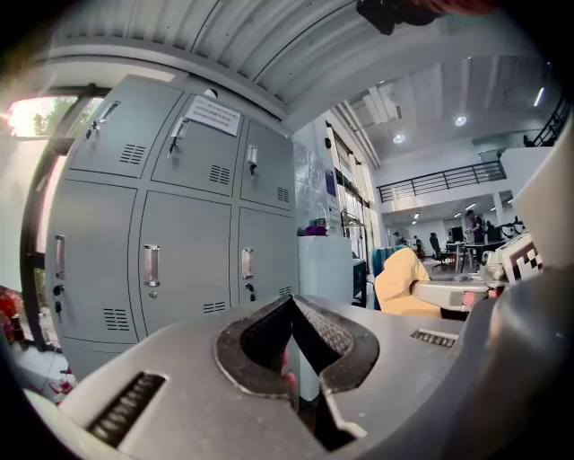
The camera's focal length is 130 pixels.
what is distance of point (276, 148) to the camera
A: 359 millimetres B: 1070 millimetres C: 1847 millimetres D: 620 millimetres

D: 620 millimetres

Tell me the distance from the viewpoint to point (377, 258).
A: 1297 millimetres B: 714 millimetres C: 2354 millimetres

A: 1297 millimetres

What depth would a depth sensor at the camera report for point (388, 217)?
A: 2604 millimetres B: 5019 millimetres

B: 5019 millimetres

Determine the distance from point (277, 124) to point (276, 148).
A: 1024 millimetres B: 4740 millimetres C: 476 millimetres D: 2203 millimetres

A: 1024 millimetres

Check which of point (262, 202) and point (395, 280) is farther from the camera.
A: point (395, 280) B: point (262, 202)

B: point (262, 202)

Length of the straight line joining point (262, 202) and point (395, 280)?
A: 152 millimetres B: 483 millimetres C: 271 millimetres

B: 483 millimetres

